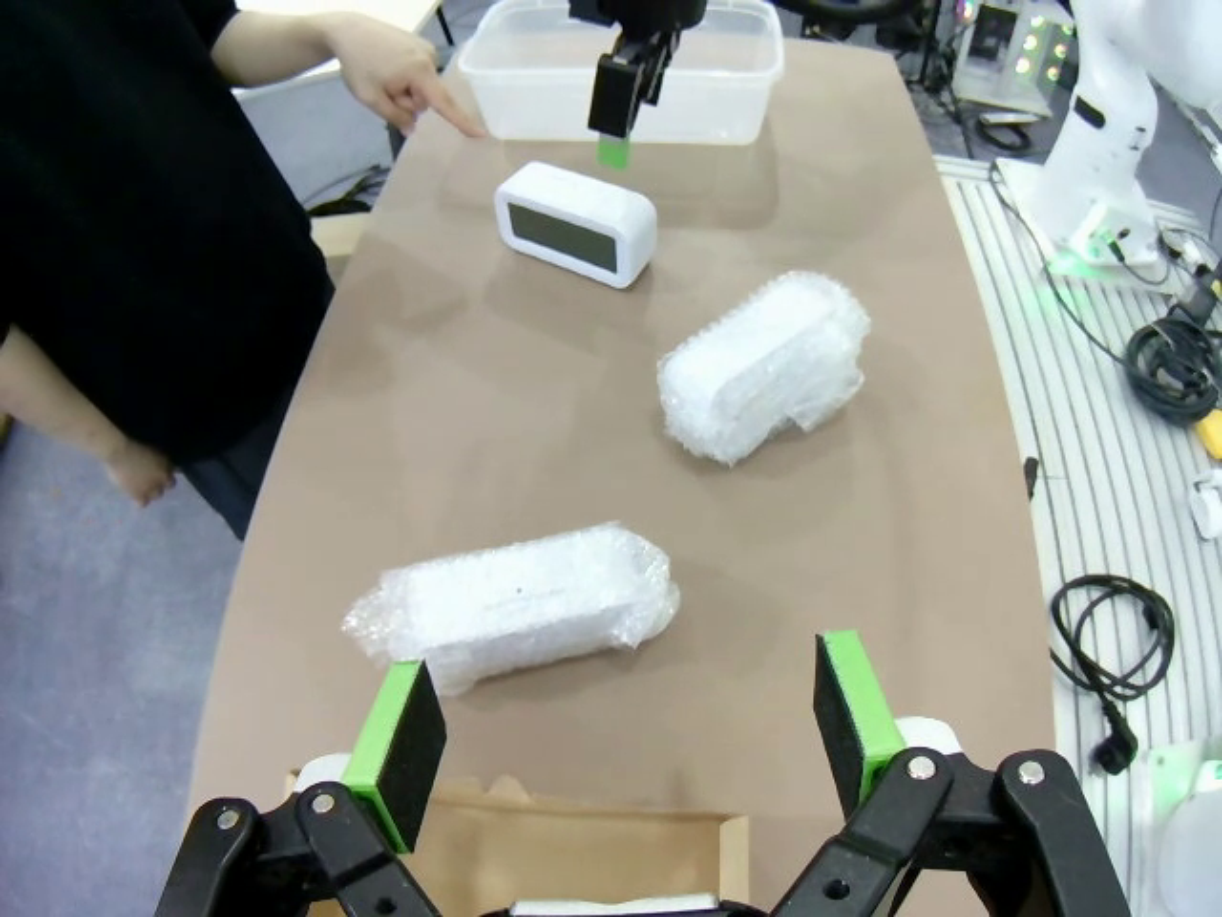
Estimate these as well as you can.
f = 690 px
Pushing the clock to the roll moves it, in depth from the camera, closer
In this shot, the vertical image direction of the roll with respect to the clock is down.
